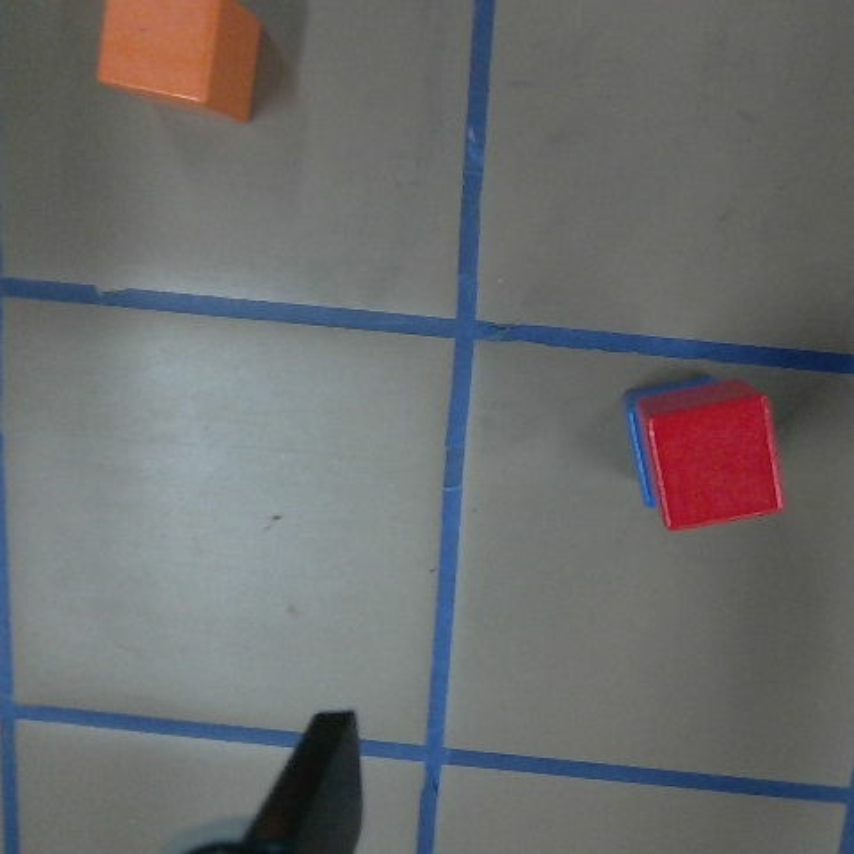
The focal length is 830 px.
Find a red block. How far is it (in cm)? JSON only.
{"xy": [708, 435], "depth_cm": 33.0}
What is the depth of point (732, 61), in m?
0.39
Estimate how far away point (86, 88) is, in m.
0.41
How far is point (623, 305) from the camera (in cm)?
41.7
